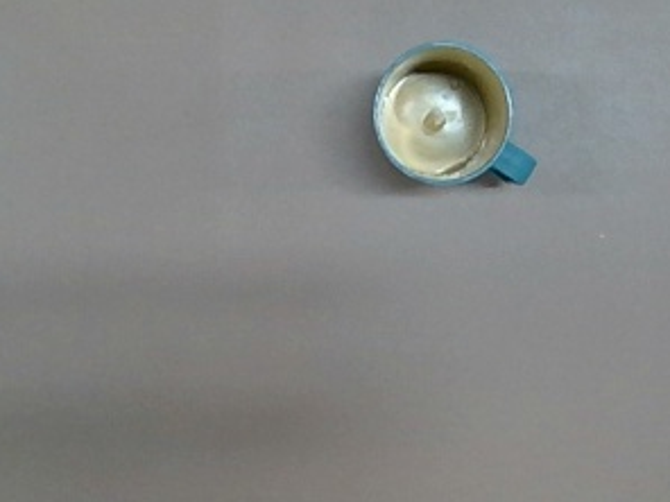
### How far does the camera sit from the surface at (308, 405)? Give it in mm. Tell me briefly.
The range from the camera to the surface at (308, 405) is 634mm.

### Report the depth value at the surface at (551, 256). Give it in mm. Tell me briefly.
Along the camera's viewing axis, the surface at (551, 256) is 612mm out.

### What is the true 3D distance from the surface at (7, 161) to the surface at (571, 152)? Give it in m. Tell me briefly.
The 3D distance between the surface at (7, 161) and the surface at (571, 152) comes to 0.392m.

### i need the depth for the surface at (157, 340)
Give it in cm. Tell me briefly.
The distance from the camera to the surface at (157, 340) is 63.7cm.

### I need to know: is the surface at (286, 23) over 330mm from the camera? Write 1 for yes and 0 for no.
1

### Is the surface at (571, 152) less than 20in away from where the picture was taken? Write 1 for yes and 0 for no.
0

